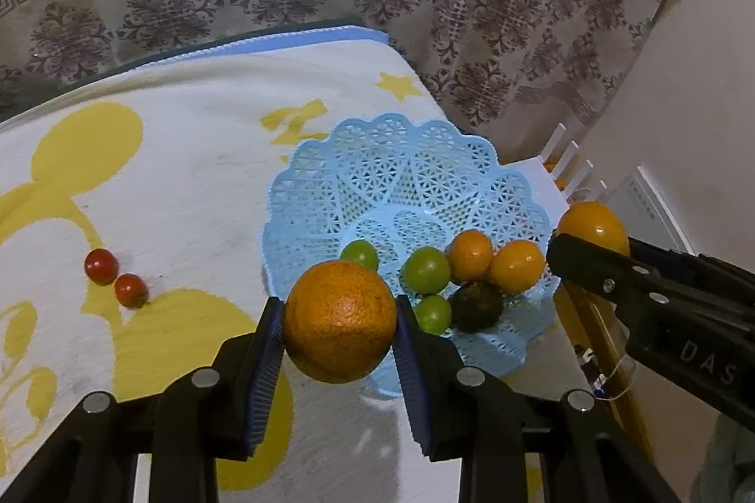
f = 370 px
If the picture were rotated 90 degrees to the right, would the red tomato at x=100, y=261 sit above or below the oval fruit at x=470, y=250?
Above.

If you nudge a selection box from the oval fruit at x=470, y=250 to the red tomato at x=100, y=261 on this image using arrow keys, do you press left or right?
Left.

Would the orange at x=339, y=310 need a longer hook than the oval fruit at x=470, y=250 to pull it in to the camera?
No.

